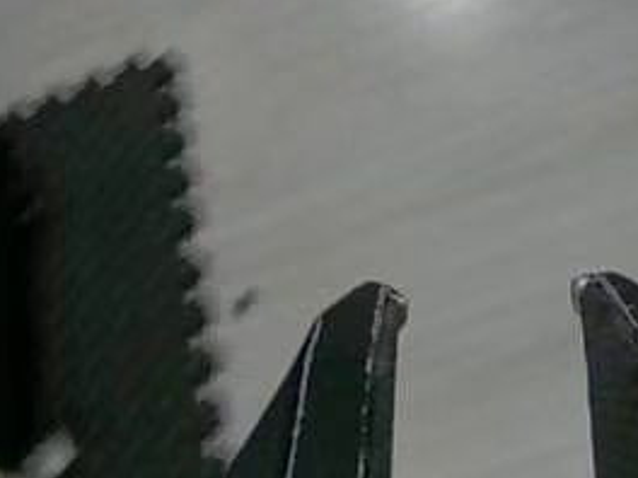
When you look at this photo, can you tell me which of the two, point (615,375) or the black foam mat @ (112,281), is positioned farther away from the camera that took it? black foam mat @ (112,281)
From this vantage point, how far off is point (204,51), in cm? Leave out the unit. 113.0
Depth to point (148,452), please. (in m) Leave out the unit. 0.907
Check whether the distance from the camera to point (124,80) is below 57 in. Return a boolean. true
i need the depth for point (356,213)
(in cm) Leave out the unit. 94.8
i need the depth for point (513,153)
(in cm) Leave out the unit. 91.1
